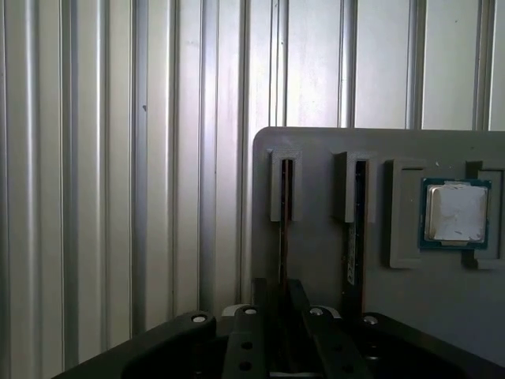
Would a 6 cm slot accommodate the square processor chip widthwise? Yes.
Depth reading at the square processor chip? 15.9 cm.
